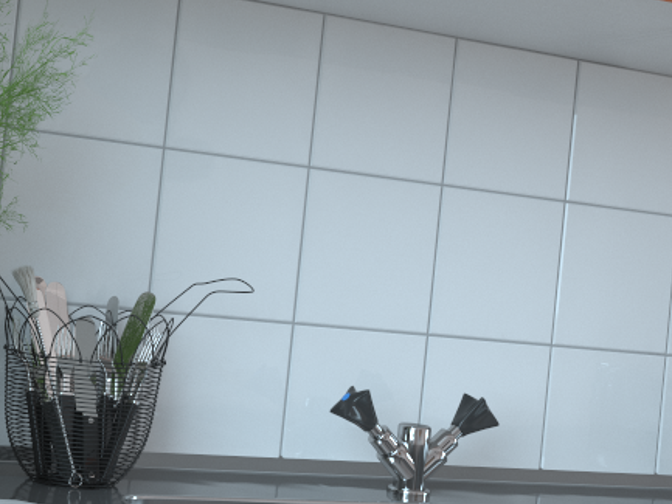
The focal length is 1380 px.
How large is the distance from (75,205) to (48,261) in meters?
0.07

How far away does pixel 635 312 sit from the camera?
1883 mm

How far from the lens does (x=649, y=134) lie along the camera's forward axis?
74.2 inches

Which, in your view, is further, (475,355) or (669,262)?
(669,262)

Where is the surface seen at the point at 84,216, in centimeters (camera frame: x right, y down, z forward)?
(-28, -4, 151)

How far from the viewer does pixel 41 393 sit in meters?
1.32

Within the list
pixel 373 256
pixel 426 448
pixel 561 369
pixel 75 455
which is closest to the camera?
pixel 75 455

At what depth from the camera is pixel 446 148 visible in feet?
5.70

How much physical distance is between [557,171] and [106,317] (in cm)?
65

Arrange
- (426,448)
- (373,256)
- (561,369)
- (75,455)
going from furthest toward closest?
(561,369), (373,256), (426,448), (75,455)

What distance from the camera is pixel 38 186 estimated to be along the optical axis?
1.48m

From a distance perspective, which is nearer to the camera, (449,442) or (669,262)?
(449,442)

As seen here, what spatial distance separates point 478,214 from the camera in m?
1.76

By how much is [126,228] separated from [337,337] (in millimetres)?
301

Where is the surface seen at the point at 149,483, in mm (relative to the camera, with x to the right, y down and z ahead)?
(-196, 244, 1445)

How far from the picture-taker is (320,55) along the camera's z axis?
165cm

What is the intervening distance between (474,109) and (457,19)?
0.53 feet

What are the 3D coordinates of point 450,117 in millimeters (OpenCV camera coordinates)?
(141, -168, 1736)

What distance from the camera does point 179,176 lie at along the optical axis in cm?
156

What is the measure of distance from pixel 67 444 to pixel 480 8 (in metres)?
0.66

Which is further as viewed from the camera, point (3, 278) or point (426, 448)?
point (426, 448)

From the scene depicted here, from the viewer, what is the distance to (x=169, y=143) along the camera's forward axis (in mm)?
1555

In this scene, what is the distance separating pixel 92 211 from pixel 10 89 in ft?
1.05
